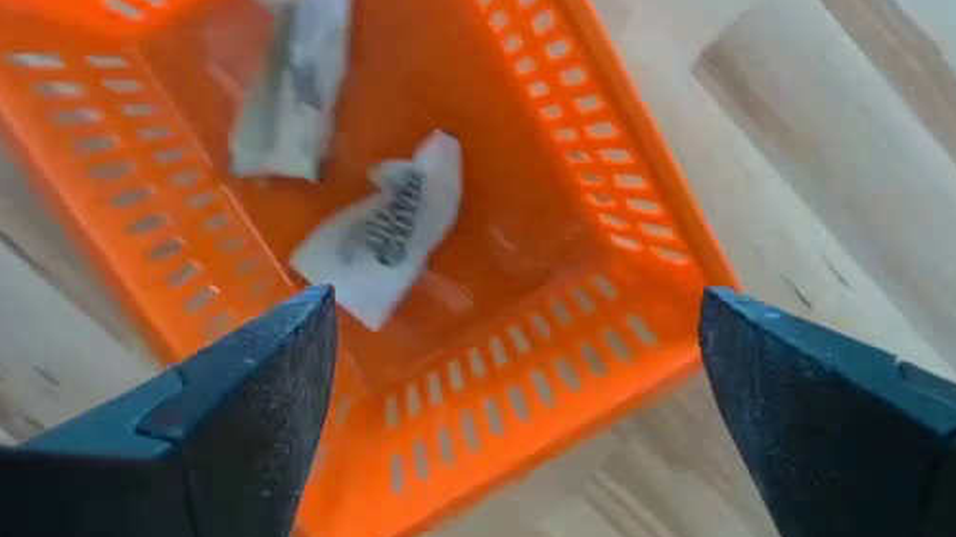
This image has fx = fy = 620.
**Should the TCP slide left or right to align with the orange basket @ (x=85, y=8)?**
left

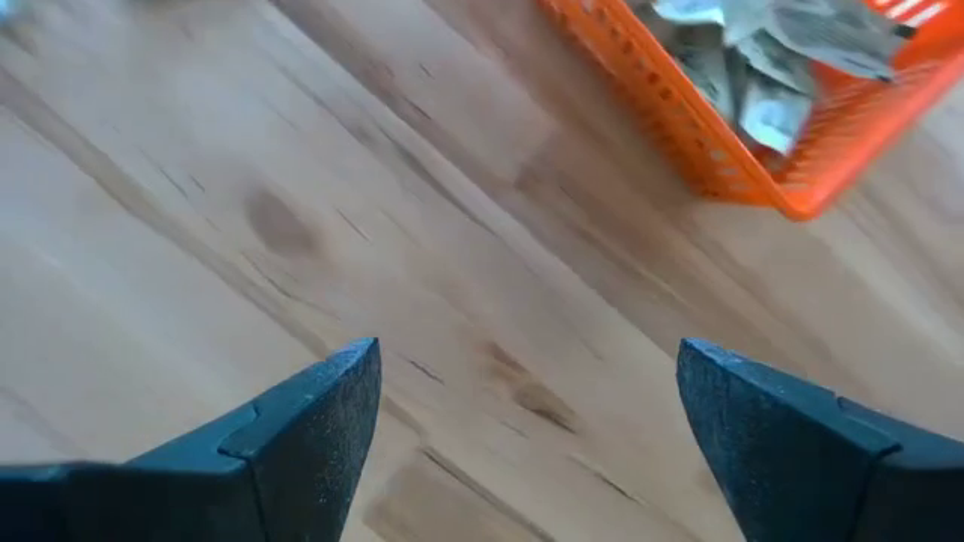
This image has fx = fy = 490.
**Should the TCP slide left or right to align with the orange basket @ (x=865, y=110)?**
right

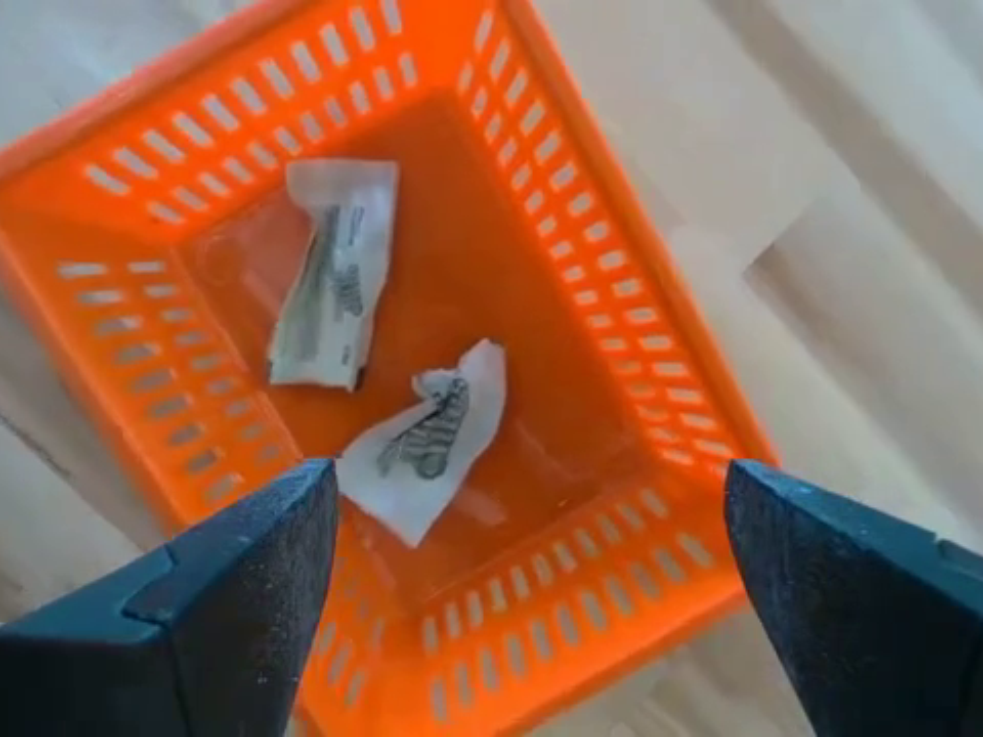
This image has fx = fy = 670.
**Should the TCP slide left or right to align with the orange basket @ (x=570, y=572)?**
right

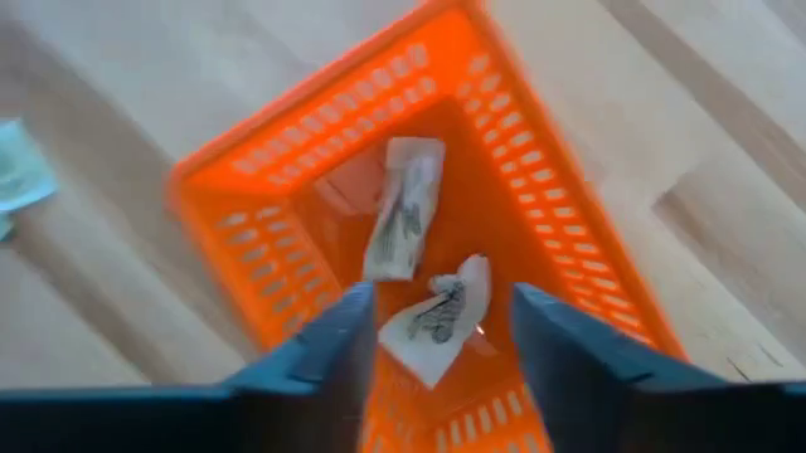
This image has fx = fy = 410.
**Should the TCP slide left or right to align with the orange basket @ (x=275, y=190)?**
left

